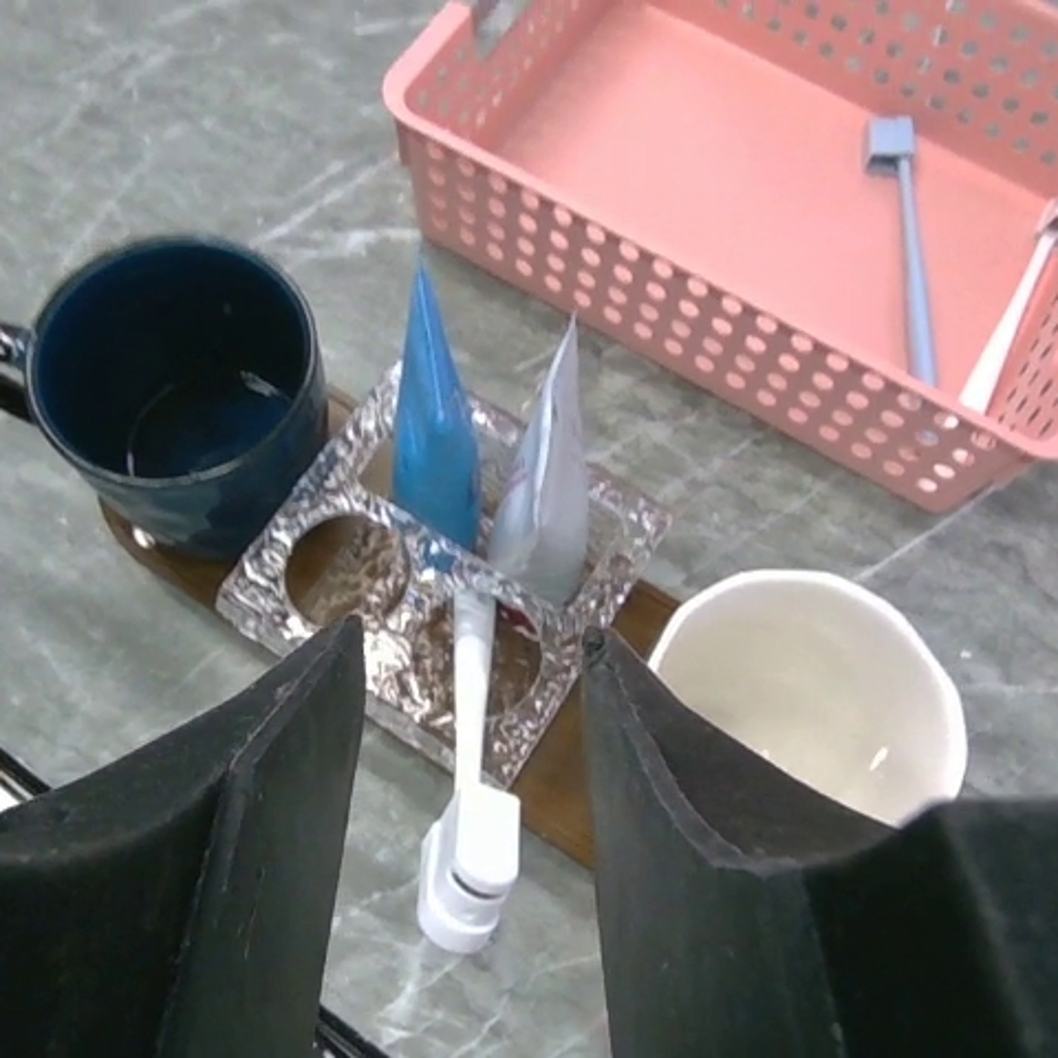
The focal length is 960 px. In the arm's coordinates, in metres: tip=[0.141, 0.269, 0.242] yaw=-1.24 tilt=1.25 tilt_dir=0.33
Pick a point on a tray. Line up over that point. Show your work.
Tray: pixel (554, 799)
Spot straight below the gripper: (480, 746)
Error right in the picture: about 0.024 m
Error up in the picture: about -0.002 m
Picture right, in the arm's axes = (cos(yaw), sin(yaw)) = (cos(-1.24), sin(-1.24)) = (0.325, -0.946)
Picture up, in the arm's axes = (-sin(yaw), cos(yaw)) = (0.946, 0.325)
Move = error right * picture right + error up * picture up = 0.024 * (0.325, -0.946) + (-0.002) * (0.946, 0.325) = (0.006, -0.023) m
New position = tip + move = (0.141, 0.269) + (0.006, -0.023) = (0.147, 0.246) m
Distance to move = sqrt(0.006^2 + (-0.023)^2) = 0.024 m
Lined up before the move (within 0.02 m)? 0.024 >= 0.02, so no
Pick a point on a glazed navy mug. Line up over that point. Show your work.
Glazed navy mug: pixel (159, 373)
Spot straight below the gripper: (480, 746)
Error right in the picture: about -0.124 m
Error up in the picture: about 0.149 m
Picture right, in the arm's axes = (cos(yaw), sin(yaw)) = (cos(-1.24), sin(-1.24)) = (0.325, -0.946)
Picture up, in the arm's axes = (-sin(yaw), cos(yaw)) = (0.946, 0.325)
Move = error right * picture right + error up * picture up = -0.124 * (0.325, -0.946) + 0.149 * (0.946, 0.325) = (0.101, 0.166) m
New position = tip + move = (0.141, 0.269) + (0.101, 0.166) = (0.242, 0.435) m
Distance to move = sqrt(0.101^2 + 0.166^2) = 0.194 m
Lined up before the move (within 0.02 m)? 0.194 >= 0.02, so no
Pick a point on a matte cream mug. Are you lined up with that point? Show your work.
Matte cream mug: pixel (787, 655)
Spot straight below the gripper: (480, 746)
Error right in the picture: about 0.082 m
Error up in the picture: about 0.025 m
Picture right, in the arm's axes = (cos(yaw), sin(yaw)) = (cos(-1.24), sin(-1.24)) = (0.325, -0.946)
Picture up, in the arm's axes = (-sin(yaw), cos(yaw)) = (0.946, 0.325)
Move = error right * picture right + error up * picture up = 0.082 * (0.325, -0.946) + 0.025 * (0.946, 0.325) = (0.050, -0.069) m
New position = tip + move = (0.141, 0.269) + (0.050, -0.069) = (0.191, 0.200) m
Distance to move = sqrt(0.050^2 + (-0.069)^2) = 0.085 m
Lined up (within 0.02 m)? 0.085 >= 0.02, so no
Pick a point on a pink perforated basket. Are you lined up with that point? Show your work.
Pink perforated basket: pixel (633, 133)
Spot straight below the gripper: (480, 746)
Error right in the picture: about 0.071 m
Error up in the picture: about 0.320 m
Picture right, in the arm's axes = (cos(yaw), sin(yaw)) = (cos(-1.24), sin(-1.24)) = (0.325, -0.946)
Picture up, in the arm's axes = (-sin(yaw), cos(yaw)) = (0.946, 0.325)
Move = error right * picture right + error up * picture up = 0.071 * (0.325, -0.946) + 0.320 * (0.946, 0.325) = (0.326, 0.037) m
New position = tip + move = (0.141, 0.269) + (0.326, 0.037) = (0.467, 0.306) m
Distance to move = sqrt(0.326^2 + 0.037^2) = 0.328 m
Lined up (within 0.02 m)? 0.328 >= 0.02, so no
